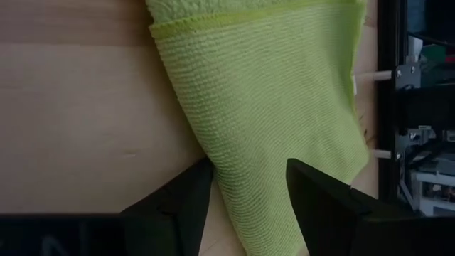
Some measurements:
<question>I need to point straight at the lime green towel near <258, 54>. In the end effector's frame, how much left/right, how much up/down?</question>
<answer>Right by 0.4 cm; up by 5.2 cm</answer>
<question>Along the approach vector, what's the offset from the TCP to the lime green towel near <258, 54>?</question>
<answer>About 2.4 cm</answer>
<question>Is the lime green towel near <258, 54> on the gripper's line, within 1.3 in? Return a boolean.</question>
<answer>False</answer>
